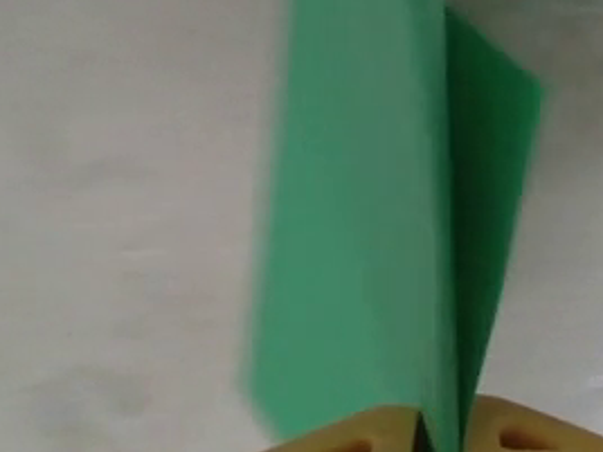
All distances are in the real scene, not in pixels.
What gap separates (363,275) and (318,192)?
18 mm

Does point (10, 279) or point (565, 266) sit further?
point (10, 279)

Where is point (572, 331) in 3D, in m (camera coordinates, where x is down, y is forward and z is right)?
(0.019, 0.152, 0.047)

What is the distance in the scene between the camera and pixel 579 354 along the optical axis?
0.152 m

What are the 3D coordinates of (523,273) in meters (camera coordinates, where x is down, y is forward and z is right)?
(0.008, 0.152, 0.039)

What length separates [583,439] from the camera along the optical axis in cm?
8.0

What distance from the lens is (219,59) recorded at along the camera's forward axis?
166mm

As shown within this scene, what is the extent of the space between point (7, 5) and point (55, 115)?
0.024 m

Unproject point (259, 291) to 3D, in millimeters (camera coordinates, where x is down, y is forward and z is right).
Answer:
(12, 179, -8)

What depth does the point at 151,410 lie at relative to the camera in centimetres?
20.0

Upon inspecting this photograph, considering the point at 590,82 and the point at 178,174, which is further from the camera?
the point at 178,174

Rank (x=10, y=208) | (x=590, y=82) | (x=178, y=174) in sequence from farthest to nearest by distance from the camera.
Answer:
(x=10, y=208) > (x=178, y=174) > (x=590, y=82)

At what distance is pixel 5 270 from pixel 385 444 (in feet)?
0.472

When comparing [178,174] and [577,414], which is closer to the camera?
[577,414]

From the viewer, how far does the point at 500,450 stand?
79 millimetres

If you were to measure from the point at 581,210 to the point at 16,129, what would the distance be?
0.388 ft

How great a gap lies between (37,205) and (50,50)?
34 millimetres

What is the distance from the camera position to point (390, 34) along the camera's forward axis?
0.148 metres

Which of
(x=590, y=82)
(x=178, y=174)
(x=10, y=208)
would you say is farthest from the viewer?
(x=10, y=208)

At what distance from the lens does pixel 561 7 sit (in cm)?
13.5

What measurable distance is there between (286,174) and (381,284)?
0.027 meters

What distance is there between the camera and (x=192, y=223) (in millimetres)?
180

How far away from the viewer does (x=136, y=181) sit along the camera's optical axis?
0.183 meters
